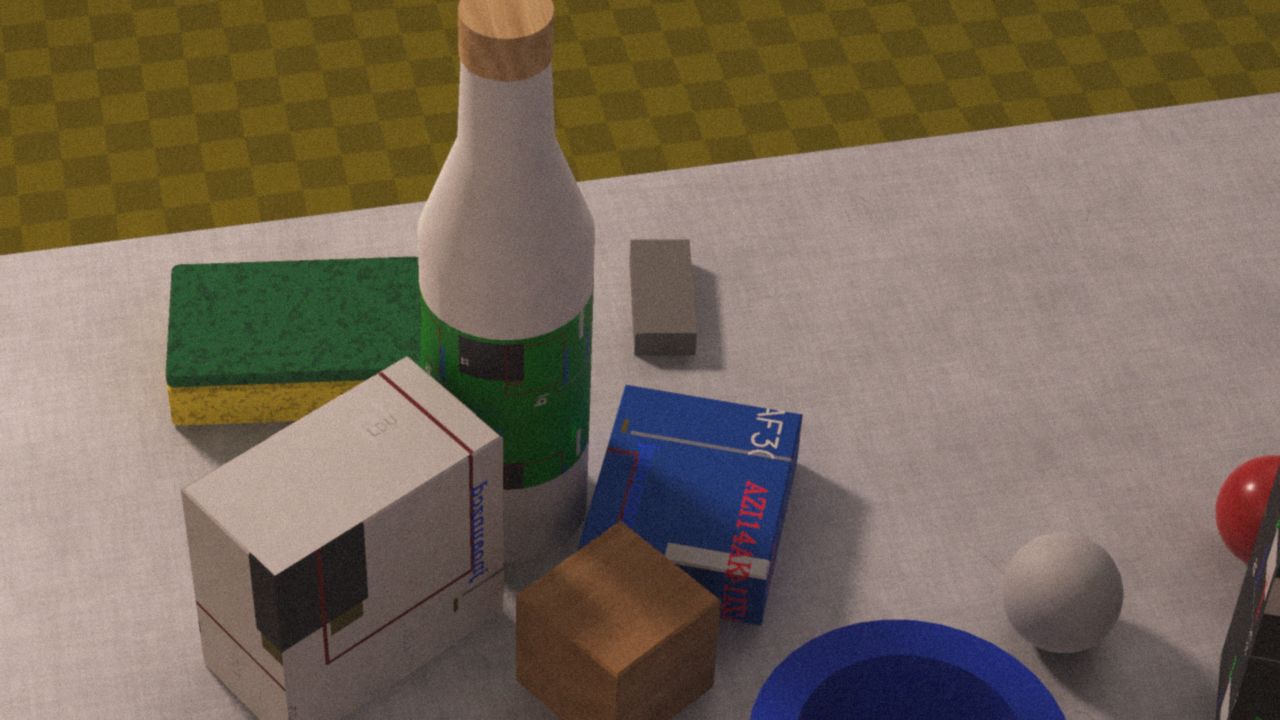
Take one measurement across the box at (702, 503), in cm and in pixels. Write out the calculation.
Real size: about 6.9 cm
Edge pixels: (597, 480), (783, 521)
Apparent size = sqrt((783 - 597)^2 + (521 - 480)^2) = 190 px
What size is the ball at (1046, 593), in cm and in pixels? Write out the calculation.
Real size: about 4.2 cm
Edge pixels: (1002, 593), (1123, 593)
Apparent size = 1123 - 1002 = 121 px
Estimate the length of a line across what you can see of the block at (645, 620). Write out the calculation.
Real size: about 6.9 cm
Edge pixels: (516, 620), (718, 620)
Apparent size = 718 - 516 = 202 px
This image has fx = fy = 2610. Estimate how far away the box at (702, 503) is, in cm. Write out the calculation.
Depth = focal length * real size / apparent size = 2610 * 6.9 / 190 = 94.8 cm
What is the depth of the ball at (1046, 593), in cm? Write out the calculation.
Depth = focal length * real size / apparent size = 2610 * 4.2 / 121 = 90.6 cm
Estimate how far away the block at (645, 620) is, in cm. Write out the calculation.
Depth = focal length * real size / apparent size = 2610 * 6.9 / 202 = 89.2 cm
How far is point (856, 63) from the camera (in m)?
2.505
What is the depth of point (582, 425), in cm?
93.2
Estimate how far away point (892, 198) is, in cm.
110.8
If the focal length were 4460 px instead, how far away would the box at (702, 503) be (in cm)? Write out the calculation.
Depth = focal length * real size / apparent size = 4460 * 6.9 / 190 = 162.0 cm
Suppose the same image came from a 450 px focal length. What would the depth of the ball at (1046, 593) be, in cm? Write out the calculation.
Depth = focal length * real size / apparent size = 450 * 4.2 / 121 = 15.6 cm
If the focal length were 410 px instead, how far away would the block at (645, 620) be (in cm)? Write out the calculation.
Depth = focal length * real size / apparent size = 410 * 6.9 / 202 = 14.0 cm
